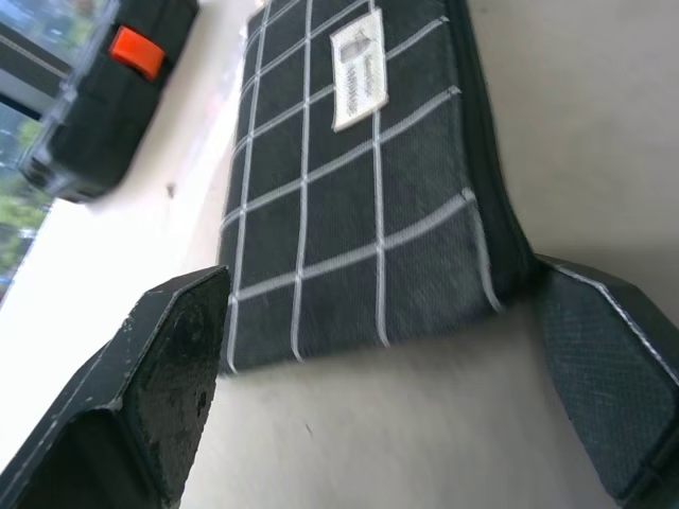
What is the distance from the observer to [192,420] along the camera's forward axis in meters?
0.08

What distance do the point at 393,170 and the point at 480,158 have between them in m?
0.03

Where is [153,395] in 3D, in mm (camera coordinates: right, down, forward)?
(-28, 20, 62)

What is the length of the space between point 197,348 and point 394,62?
0.11 m

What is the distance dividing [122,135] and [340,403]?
1.076ft

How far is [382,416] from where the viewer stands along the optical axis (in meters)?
0.10

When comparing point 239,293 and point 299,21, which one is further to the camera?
point 299,21

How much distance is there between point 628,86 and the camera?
9.5 centimetres

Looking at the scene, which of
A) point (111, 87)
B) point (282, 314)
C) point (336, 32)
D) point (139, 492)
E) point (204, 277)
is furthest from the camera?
point (111, 87)

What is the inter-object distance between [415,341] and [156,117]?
13.20 inches

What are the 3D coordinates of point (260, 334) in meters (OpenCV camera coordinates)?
(-0.026, 0.025, 0.135)

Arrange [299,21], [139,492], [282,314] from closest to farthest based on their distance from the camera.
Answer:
[139,492] < [282,314] < [299,21]

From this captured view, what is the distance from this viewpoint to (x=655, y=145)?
0.289 ft

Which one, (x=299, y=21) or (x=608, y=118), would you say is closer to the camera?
(x=608, y=118)

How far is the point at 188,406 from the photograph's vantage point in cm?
7.4

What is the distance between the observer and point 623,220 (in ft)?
0.28

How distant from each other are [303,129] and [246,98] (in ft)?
0.21

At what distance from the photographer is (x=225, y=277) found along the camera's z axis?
0.10 meters

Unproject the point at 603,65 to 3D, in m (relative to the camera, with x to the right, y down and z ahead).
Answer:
(0.064, -0.047, 0.101)

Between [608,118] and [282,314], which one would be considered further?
[282,314]

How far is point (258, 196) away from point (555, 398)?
0.12 meters

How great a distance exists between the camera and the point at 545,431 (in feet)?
0.26

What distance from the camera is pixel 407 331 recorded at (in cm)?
9.8
